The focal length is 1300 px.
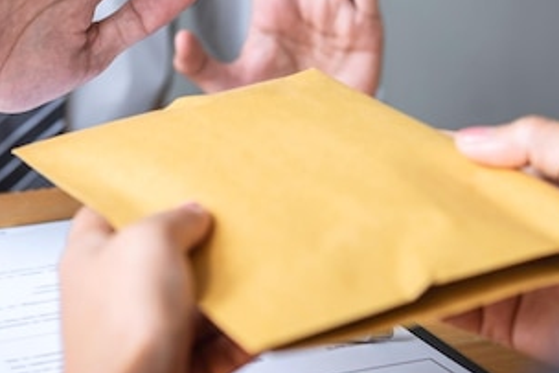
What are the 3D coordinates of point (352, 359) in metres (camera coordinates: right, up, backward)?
(0.04, -0.10, -0.78)

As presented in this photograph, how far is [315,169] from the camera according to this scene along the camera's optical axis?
0.62 meters

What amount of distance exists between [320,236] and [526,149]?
14 cm

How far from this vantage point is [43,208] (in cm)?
105

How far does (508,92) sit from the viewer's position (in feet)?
8.58

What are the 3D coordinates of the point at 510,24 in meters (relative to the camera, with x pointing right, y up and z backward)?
(0.46, 0.32, -2.57)

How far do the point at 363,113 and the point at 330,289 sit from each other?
19 centimetres

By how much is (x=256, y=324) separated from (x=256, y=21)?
0.79 metres

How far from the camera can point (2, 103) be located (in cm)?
100

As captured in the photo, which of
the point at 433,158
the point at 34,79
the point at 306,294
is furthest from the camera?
the point at 34,79

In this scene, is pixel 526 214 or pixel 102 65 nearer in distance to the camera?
pixel 526 214

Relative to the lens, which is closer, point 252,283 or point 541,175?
point 252,283

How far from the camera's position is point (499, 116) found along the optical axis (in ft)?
8.59

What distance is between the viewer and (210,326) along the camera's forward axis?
0.67 metres

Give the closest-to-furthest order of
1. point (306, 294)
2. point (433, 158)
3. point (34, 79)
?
point (306, 294), point (433, 158), point (34, 79)

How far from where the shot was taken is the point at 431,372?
2.55ft

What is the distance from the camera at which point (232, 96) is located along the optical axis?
71 cm

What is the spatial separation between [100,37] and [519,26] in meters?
1.70

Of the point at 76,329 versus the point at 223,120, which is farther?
the point at 223,120

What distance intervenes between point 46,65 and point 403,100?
1.56 m

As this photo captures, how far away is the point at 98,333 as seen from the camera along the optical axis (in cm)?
52

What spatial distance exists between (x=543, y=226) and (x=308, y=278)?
12 centimetres

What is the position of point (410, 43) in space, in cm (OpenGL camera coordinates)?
(25, 27, -247)
